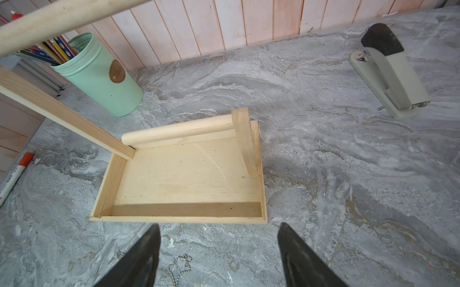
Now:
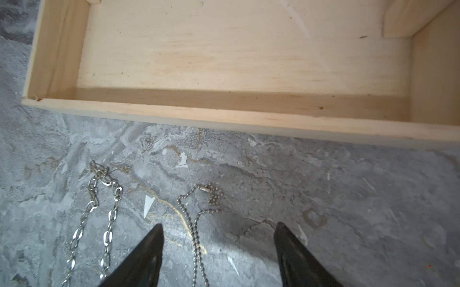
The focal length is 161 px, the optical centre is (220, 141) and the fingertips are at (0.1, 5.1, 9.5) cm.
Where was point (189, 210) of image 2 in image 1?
[174, 273]
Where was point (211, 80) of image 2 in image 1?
[185, 197]
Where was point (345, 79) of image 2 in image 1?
[238, 195]
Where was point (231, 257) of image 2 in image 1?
out of view
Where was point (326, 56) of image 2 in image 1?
[231, 185]
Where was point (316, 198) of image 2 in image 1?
[233, 254]
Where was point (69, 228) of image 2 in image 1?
out of view
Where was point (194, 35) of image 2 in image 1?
[177, 176]
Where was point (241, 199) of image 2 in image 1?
[200, 261]
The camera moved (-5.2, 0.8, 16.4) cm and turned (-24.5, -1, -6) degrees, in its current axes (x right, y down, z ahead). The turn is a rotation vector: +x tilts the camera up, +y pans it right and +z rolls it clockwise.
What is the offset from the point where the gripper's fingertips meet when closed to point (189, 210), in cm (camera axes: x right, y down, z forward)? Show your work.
Same point in image 1: (174, 273)
Lens distortion: small, but non-square pixels can throw off triangulation
Depth by eye ≈ 13.3 cm
Right of the camera ≈ -2.6 cm
Down from the camera ≈ 5.4 cm
Offset = (right, down, depth) − fingertips = (-2.6, 5.4, 13.3) − (0.1, 5.1, 9.5) = (-2.7, 0.3, 3.8) cm
Between the fingers? no
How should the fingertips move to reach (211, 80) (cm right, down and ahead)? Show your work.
Same point in image 1: (185, 197)
Lens distortion: small, but non-square pixels can throw off triangulation
Depth by eye ≈ 13.5 cm
Right of the camera ≈ -0.7 cm
Down from the camera ≈ -4.8 cm
Offset = (right, down, depth) − fingertips = (-0.7, -4.8, 13.5) − (0.1, 5.1, 9.5) = (-0.8, -9.9, 4.0) cm
Between the fingers? no
